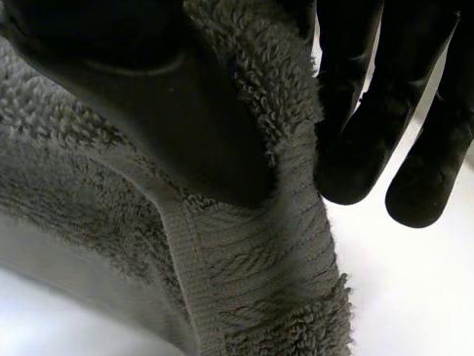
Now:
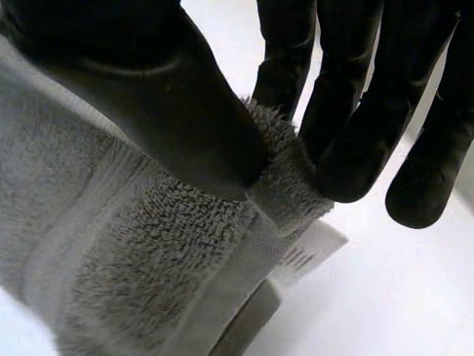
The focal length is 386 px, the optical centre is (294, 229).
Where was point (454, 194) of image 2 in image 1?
out of view
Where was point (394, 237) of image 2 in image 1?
out of view
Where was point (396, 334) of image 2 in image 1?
out of view
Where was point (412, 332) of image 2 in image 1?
out of view
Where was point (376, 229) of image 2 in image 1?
out of view
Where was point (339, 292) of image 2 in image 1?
out of view
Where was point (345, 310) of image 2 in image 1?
out of view
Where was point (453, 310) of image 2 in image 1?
out of view
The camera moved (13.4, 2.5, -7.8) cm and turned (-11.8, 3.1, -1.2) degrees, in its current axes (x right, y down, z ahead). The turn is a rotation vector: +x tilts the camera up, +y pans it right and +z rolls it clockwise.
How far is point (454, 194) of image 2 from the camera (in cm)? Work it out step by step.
Same point in image 1: out of view, so can't triangulate
Estimated depth ≈ 65.8 cm
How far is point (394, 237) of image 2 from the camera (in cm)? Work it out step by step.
Same point in image 1: out of view, so can't triangulate
Estimated depth ≈ 51.8 cm
